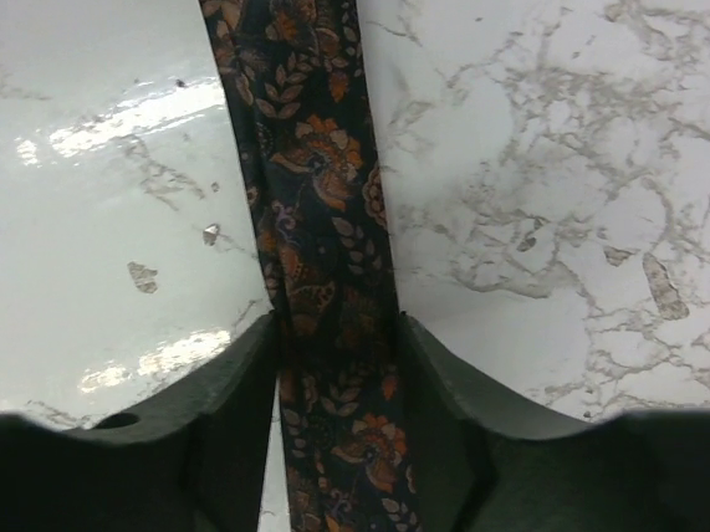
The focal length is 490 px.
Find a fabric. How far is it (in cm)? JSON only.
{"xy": [280, 19], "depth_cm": 13.0}
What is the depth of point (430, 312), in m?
0.156
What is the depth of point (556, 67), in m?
0.145
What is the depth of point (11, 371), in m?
0.151
